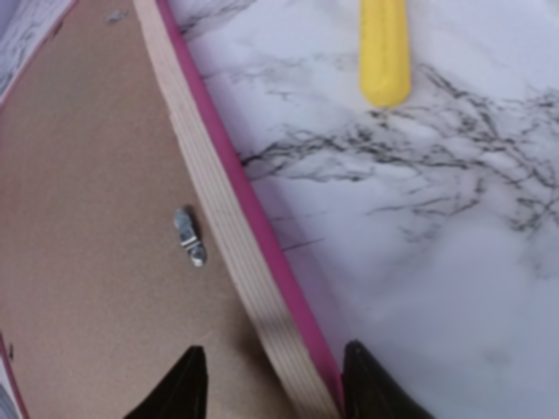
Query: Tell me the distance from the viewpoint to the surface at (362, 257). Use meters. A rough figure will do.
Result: 0.10 m.
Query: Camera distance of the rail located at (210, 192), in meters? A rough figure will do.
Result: 0.11 m.
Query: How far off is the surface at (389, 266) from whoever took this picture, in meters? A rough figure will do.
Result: 0.10 m.
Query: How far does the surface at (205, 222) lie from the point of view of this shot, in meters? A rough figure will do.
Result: 0.12 m.
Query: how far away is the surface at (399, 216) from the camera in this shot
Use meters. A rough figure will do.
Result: 0.10 m.
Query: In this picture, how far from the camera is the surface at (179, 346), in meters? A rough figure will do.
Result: 0.12 m.
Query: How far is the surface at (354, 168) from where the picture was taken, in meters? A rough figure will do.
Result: 0.11 m.
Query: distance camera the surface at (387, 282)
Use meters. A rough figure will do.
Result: 0.10 m.
